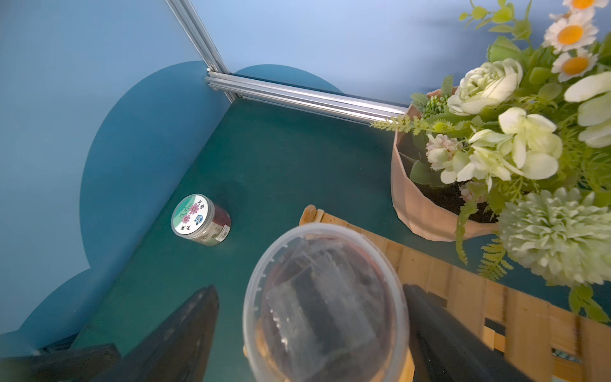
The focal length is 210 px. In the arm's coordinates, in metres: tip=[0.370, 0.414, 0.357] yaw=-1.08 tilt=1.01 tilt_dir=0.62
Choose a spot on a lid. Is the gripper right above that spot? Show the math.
Lid: pixel (325, 322)
Going straight down, the gripper lands at: (307, 301)
Offset right in the picture ≈ 0.009 m
Offset up in the picture ≈ -0.007 m
Picture right, in the arm's axes = (cos(yaw), sin(yaw)) = (cos(-1.08), sin(-1.08)) = (0.471, -0.882)
Picture up, in the arm's axes = (-sin(yaw), cos(yaw)) = (0.882, 0.471)
Move = offset right × picture right + offset up × picture up = 0.009 × (0.471, -0.882) + (-0.007) × (0.882, 0.471) = (-0.002, -0.011) m
New position = tip + move = (0.370, 0.414) + (-0.002, -0.011) = (0.368, 0.403) m
Distance to move = √((-0.002)² + (-0.011)²) = 0.011 m
Lined up (within 0.02 m)? 0.011 < 0.02, so yes
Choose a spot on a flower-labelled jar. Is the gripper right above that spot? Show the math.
Flower-labelled jar: pixel (200, 223)
Going straight down, the gripper lands at: (307, 301)
Offset right in the picture ≈ -0.259 m
Offset up in the picture ≈ 0.135 m
Picture right, in the arm's axes = (cos(yaw), sin(yaw)) = (cos(-1.08), sin(-1.08)) = (0.471, -0.882)
Picture up, in the arm's axes = (-sin(yaw), cos(yaw)) = (0.882, 0.471)
Move = offset right × picture right + offset up × picture up = -0.259 × (0.471, -0.882) + 0.135 × (0.882, 0.471) = (-0.003, 0.292) m
New position = tip + move = (0.370, 0.414) + (-0.003, 0.292) = (0.367, 0.706) m
Distance to move = √((-0.003)² + 0.292²) = 0.292 m
Lined up (within 0.02 m)? 0.292 ≥ 0.02, so no
